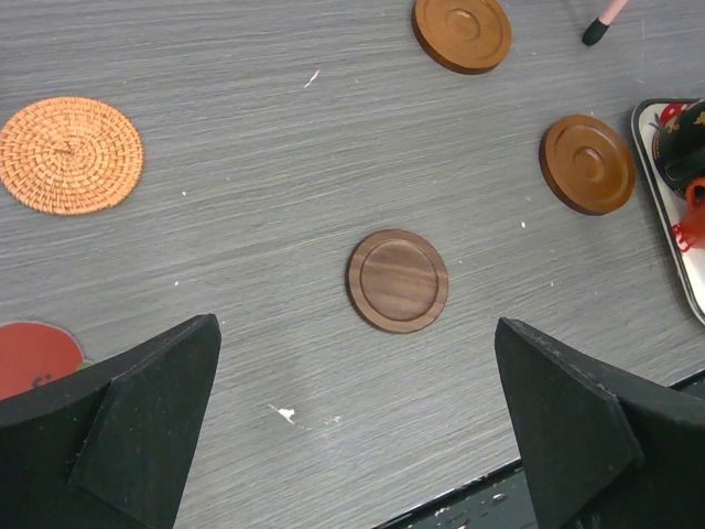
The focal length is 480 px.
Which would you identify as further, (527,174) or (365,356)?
(527,174)

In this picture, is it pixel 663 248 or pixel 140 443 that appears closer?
pixel 140 443

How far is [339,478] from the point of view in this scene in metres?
0.354

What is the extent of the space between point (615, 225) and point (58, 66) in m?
0.527

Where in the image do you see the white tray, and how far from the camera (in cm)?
(692, 290), 46.7 cm

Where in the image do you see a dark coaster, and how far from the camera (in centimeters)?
(398, 279), 39.9 centimeters

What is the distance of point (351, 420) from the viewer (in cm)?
36.6

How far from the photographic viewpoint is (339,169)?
41.9 cm

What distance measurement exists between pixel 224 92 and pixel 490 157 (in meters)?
0.255

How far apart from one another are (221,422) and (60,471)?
28.8 cm

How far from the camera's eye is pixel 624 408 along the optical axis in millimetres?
75

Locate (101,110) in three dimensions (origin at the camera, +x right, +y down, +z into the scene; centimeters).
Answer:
(-19.6, -12.0, 37.4)

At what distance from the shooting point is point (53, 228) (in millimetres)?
349

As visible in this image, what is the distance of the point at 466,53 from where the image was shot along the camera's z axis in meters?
0.476

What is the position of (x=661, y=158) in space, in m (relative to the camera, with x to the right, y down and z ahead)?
(0.334, -0.115, 0.501)

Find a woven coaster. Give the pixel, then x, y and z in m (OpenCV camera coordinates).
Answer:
[68, 153], at (-0.213, -0.083, 0.359)

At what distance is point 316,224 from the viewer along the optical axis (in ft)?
1.313

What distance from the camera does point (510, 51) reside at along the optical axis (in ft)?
1.661

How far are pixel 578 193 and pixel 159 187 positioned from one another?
389 mm

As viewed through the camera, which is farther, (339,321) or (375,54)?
(375,54)

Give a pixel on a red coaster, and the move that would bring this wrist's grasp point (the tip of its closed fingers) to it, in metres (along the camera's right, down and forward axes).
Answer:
(14, 363), offset (-0.226, 0.047, 0.171)
